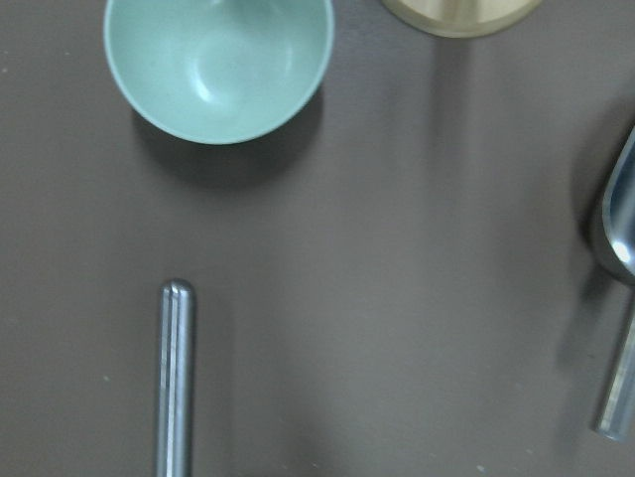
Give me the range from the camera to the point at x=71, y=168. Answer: Close to 13.0 inches.
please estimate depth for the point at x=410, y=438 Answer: It's roughly 13.2 inches from the lens.
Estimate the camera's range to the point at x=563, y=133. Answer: 13.0 inches, roughly.
